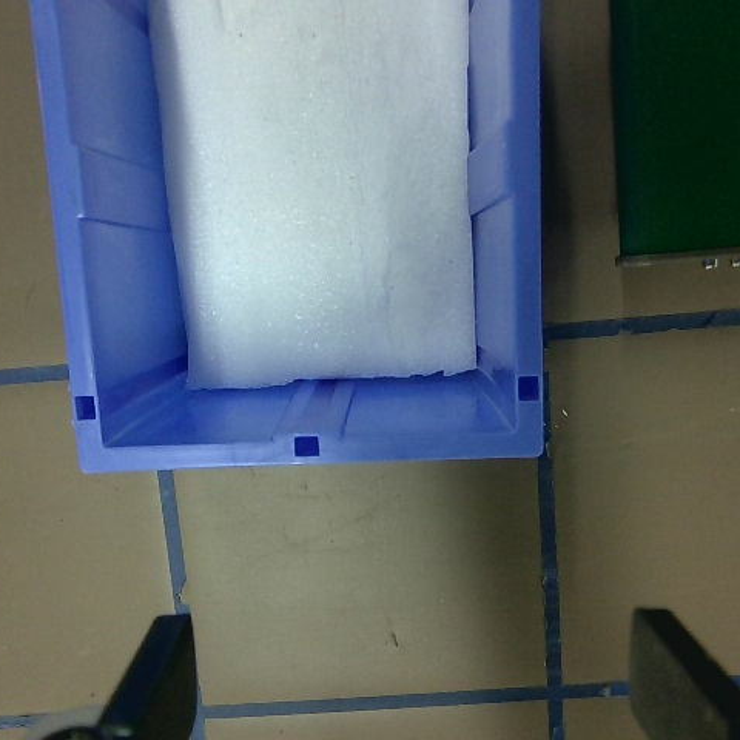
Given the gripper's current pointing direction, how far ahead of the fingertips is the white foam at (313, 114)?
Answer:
247mm.
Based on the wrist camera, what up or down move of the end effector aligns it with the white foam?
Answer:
170mm up.
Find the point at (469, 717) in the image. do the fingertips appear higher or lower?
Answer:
Higher.
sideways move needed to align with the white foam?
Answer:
35mm to the left.
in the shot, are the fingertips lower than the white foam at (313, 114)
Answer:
Yes.
